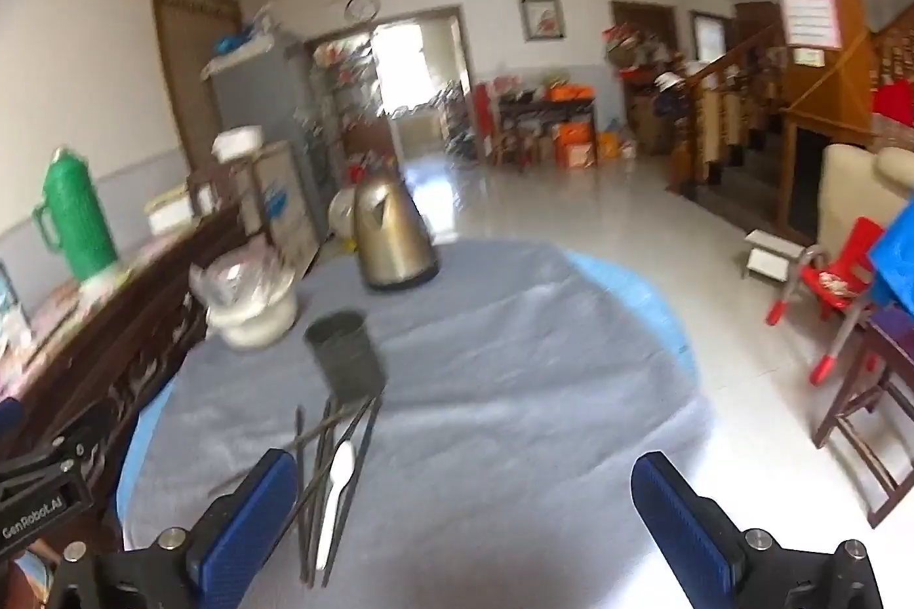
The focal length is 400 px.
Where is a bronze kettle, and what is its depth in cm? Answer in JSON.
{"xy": [395, 246], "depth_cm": 67.3}
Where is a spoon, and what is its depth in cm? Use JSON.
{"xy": [343, 462], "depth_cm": 36.5}
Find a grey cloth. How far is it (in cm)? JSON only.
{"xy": [493, 545], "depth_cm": 27.6}
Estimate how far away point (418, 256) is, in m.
0.685
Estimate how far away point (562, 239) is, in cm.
223.8
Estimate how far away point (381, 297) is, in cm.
63.6
